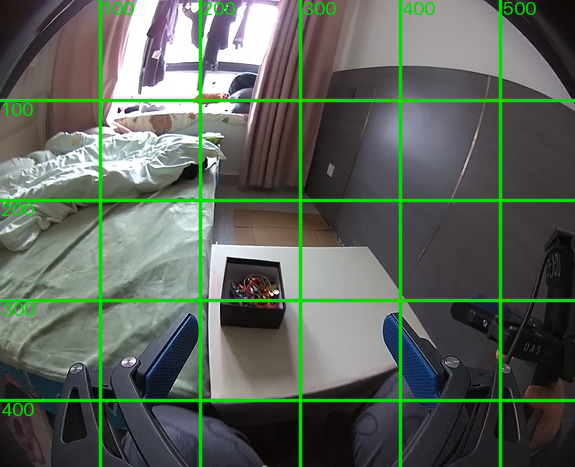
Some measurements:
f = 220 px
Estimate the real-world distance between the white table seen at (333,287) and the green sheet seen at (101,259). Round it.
54 centimetres

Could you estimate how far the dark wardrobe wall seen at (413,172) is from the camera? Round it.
81 centimetres

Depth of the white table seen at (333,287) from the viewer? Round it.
47 centimetres

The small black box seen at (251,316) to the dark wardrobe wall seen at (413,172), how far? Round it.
88 centimetres

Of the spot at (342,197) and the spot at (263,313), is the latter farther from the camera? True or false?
false

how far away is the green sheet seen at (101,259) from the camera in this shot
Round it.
37 centimetres

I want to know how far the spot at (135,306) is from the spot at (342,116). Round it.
159 centimetres

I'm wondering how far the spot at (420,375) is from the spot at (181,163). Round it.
88 centimetres

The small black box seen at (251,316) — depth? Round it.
33 centimetres

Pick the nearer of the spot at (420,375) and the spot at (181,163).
the spot at (420,375)

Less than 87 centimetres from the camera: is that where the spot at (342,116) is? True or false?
false

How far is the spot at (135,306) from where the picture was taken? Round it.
32 centimetres

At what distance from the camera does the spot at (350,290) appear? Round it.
47 centimetres

